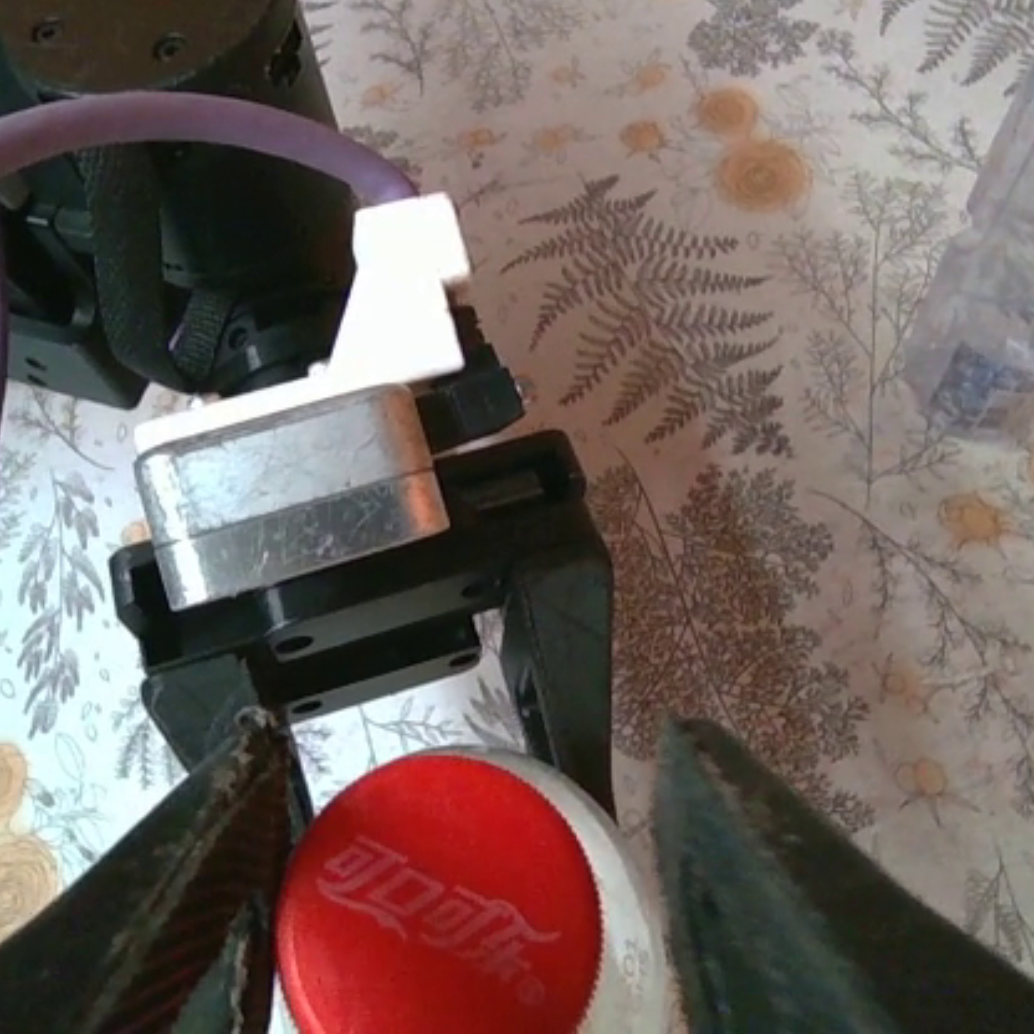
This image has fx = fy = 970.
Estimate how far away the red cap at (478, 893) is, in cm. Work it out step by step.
Physical size ~ 2.7 cm
Opposite edges: (284, 893), (597, 893)
Size in the image = 597 - 284 = 313 px
Distance from the camera = focal length * physical size / size in the image = 970 * 2.7 / 313 = 8.4 cm
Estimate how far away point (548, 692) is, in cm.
19.2
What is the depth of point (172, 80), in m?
0.171
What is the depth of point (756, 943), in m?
0.066
